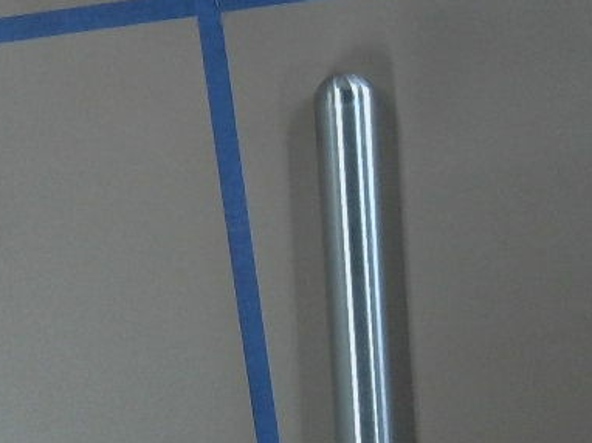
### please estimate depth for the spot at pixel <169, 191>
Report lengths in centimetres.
Close to 29.9 cm.

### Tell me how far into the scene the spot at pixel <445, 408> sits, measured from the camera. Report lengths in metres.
I'd say 0.321 m.

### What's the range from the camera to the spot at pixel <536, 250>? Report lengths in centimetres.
It's 31.3 cm away.

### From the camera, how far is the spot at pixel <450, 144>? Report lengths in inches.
It's roughly 12.0 in from the lens.

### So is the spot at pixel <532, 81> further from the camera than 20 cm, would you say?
Yes.

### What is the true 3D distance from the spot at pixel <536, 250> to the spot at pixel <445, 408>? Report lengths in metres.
~0.079 m

